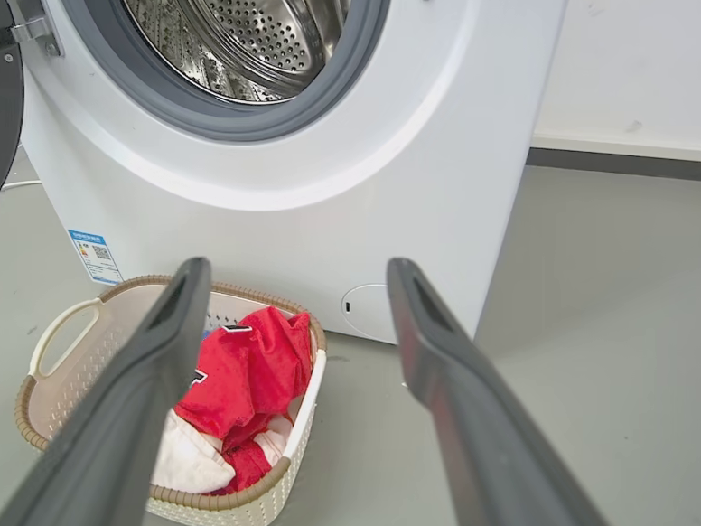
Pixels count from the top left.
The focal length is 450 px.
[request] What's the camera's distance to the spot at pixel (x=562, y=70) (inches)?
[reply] About 36.5 inches.
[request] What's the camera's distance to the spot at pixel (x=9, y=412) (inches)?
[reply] About 22.4 inches.
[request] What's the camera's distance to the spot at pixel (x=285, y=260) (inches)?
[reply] About 22.5 inches.
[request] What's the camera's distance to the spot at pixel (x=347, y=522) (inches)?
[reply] About 19.7 inches.
